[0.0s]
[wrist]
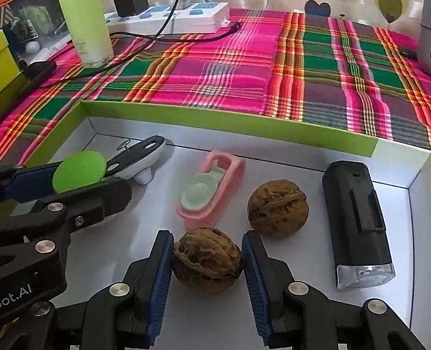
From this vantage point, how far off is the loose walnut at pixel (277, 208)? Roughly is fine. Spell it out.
Twelve centimetres
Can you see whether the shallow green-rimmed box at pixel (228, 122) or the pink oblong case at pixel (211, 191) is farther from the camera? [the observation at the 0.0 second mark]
The shallow green-rimmed box
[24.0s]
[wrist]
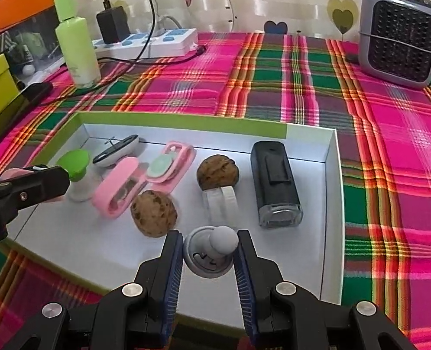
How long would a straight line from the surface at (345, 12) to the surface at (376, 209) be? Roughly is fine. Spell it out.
Forty-one centimetres
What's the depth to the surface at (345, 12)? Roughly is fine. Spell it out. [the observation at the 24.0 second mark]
Thirty-nine centimetres
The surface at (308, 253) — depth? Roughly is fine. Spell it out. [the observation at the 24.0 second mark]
Sixteen centimetres
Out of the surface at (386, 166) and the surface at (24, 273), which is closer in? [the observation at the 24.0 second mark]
The surface at (24, 273)
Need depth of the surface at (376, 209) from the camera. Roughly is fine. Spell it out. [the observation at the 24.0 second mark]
Seventeen centimetres
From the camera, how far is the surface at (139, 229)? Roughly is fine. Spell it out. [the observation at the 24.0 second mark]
Seventeen centimetres
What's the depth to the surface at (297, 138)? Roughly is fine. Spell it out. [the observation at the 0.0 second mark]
Fourteen centimetres
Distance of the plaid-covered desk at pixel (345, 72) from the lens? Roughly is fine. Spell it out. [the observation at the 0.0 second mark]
Twenty-three centimetres
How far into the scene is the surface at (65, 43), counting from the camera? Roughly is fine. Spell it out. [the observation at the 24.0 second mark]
Thirty centimetres
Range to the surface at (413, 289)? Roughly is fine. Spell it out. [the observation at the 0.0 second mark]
Ten centimetres
